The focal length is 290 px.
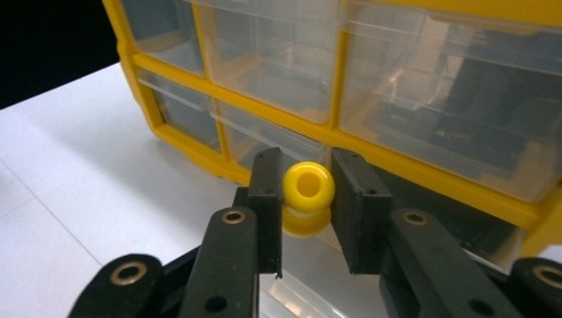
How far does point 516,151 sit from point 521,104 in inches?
0.93

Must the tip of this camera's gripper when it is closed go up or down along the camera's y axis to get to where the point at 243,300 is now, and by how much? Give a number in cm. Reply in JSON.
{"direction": "down", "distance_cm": 1.7}

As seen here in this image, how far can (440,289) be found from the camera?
50 millimetres

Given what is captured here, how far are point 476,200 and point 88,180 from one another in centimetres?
37.9

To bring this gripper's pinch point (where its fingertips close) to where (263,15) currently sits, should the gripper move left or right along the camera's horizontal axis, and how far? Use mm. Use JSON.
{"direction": "left", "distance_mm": 20}

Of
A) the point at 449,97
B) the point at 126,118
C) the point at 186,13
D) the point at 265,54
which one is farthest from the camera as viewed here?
the point at 126,118

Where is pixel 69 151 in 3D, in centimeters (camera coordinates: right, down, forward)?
(-27.7, -0.9, 37.5)

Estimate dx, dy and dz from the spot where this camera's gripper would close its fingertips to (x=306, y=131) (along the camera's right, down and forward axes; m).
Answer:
(0.010, -0.026, 0.094)

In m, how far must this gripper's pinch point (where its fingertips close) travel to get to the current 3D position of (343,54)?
0.087

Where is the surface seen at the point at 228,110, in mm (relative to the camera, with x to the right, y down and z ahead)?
(-46, -42, 254)

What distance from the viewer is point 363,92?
0.168 meters

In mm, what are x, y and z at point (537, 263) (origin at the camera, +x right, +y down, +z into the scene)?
(54, 22, 61)

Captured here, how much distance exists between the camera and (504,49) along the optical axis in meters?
0.118

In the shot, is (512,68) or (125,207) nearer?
(512,68)

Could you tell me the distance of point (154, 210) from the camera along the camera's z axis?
30.2 centimetres

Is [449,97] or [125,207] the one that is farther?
[125,207]

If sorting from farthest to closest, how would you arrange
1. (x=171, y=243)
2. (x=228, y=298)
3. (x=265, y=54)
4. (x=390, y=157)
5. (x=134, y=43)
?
(x=134, y=43) > (x=171, y=243) > (x=265, y=54) > (x=390, y=157) > (x=228, y=298)

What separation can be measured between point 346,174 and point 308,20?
0.115 metres

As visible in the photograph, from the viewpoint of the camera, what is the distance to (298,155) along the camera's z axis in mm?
217

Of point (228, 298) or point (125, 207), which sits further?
point (125, 207)

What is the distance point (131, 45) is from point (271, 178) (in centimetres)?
29.1

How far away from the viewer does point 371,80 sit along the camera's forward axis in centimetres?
16.2

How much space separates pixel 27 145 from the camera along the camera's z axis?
38.7 cm

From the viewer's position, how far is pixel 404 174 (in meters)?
0.173

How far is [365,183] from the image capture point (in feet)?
0.266

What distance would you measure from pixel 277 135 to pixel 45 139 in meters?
0.363

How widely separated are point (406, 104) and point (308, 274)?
16.4cm
